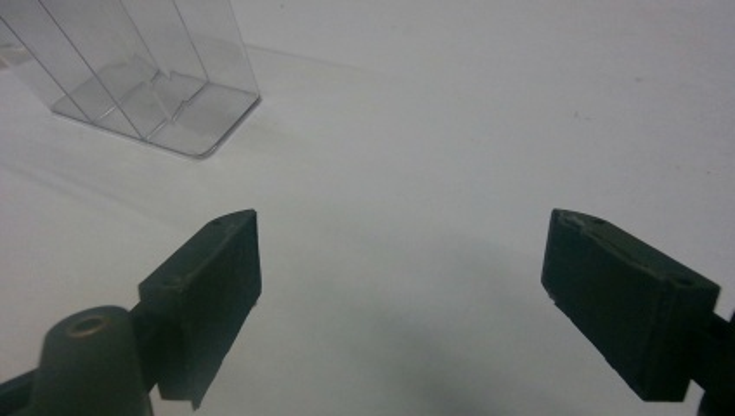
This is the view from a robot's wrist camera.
Input: Estimate depth: the spot at pixel 262,366. [inches] Round it. Tell me briefly.
Output: About 5in from the camera.
Input: Any idea how far the spot at pixel 262,366 is from the spot at pixel 349,106, in inches? Round it. Tell me briefly.
Output: About 6in.
Input: Looking at this photo, is the spot at pixel 349,106 or the spot at pixel 475,361 farther from where the picture was taken? Answer in a sentence.
Output: The spot at pixel 349,106 is more distant.
Input: What's the camera's distance to the spot at pixel 675,252, in inches? Round it. Answer in a sentence.
Output: The camera is 6in from the spot at pixel 675,252.
Input: What distance separates the spot at pixel 87,245 from the camera, in inches? Round it. Answer in a sentence.
Output: It's about 7in away.
Input: What's the depth to the spot at pixel 307,253, in inches? Round it. Tell me briefly.
Output: About 6in.
